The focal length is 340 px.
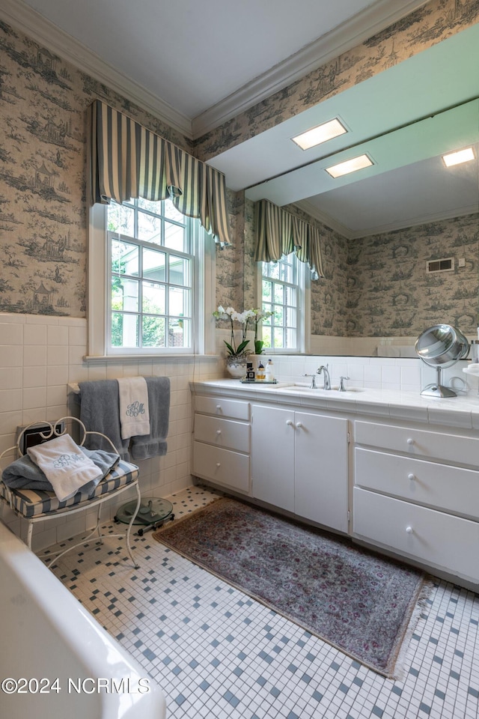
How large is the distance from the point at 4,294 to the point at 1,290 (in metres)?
0.02

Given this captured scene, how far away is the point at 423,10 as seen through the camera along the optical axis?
1666mm

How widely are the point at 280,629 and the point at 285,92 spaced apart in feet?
9.60

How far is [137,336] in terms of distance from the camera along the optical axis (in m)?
2.39

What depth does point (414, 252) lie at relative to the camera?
2178mm

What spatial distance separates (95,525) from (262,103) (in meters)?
2.98

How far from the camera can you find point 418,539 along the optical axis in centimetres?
163

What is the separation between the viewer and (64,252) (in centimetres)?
195

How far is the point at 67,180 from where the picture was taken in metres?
1.96

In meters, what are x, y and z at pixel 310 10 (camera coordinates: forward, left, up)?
(1.79, -0.38, 1.86)

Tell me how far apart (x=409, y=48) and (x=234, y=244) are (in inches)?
67.4

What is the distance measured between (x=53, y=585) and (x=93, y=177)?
2.05 meters

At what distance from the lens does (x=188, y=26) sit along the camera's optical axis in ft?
6.20

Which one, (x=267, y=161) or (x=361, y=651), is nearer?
(x=361, y=651)

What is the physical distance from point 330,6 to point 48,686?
3.00 m

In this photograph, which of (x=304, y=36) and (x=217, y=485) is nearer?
(x=304, y=36)

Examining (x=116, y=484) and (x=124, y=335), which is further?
(x=124, y=335)

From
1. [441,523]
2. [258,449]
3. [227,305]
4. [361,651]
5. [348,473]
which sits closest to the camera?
[361,651]

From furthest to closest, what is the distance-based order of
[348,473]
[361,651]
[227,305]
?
1. [227,305]
2. [348,473]
3. [361,651]

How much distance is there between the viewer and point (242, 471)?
93.4 inches

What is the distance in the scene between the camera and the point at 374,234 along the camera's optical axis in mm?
2344

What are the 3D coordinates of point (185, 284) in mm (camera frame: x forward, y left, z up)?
(2744, 444, 615)

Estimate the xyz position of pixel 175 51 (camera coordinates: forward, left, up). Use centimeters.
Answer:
(203, 39, 187)
